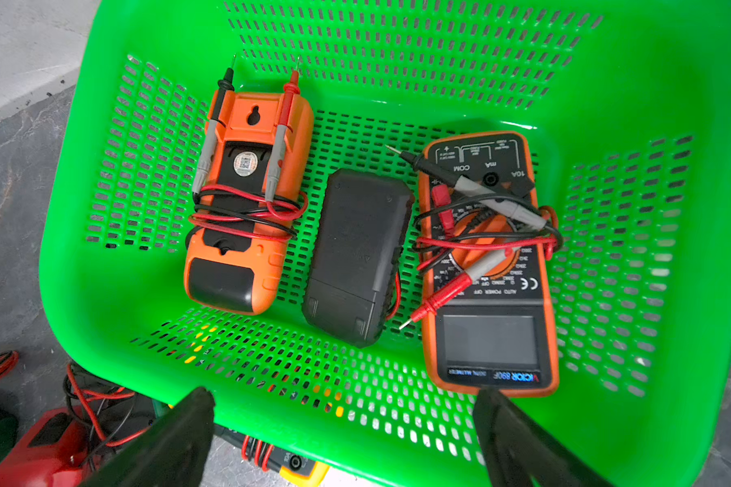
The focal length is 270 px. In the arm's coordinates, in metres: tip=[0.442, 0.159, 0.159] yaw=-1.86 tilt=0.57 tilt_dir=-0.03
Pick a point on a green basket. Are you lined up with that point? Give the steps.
Green basket: at (622, 87)
Going straight down, the gripper lands at: (374, 332)
Error right in the picture ≈ 0.151 m
Error up in the picture ≈ 0.146 m
Picture right, in the arm's axes = (cos(yaw), sin(yaw)) = (cos(-1.86), sin(-1.86)) = (-0.285, -0.958)
Picture up, in the arm's axes = (-sin(yaw), cos(yaw)) = (0.958, -0.285)
Move = error right × picture right + error up × picture up = 0.151 × (-0.285, -0.958) + 0.146 × (0.958, -0.285) = (0.097, -0.186) m
Goal = tip + move = (0.442, 0.159) + (0.097, -0.186) = (0.539, -0.027) m
Distance to move = √(0.097² + (-0.186)²) = 0.210 m
Lined up (within 0.02 m)? 0.210 ≥ 0.02, so no
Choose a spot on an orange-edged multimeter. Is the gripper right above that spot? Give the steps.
Orange-edged multimeter: at (240, 235)
Going straight down, the gripper lands at: (374, 332)
Error right in the picture ≈ -0.096 m
Error up in the picture ≈ 0.064 m
Picture right, in the arm's axes = (cos(yaw), sin(yaw)) = (cos(-1.86), sin(-1.86)) = (-0.285, -0.958)
Picture up, in the arm's axes = (-sin(yaw), cos(yaw)) = (0.958, -0.285)
Move = error right × picture right + error up × picture up = -0.096 × (-0.285, -0.958) + 0.064 × (0.958, -0.285) = (0.089, 0.074) m
Goal = tip + move = (0.442, 0.159) + (0.089, 0.074) = (0.531, 0.233) m
Distance to move = √(0.089² + 0.074²) = 0.116 m
Lined up (within 0.02 m)? 0.116 ≥ 0.02, so no
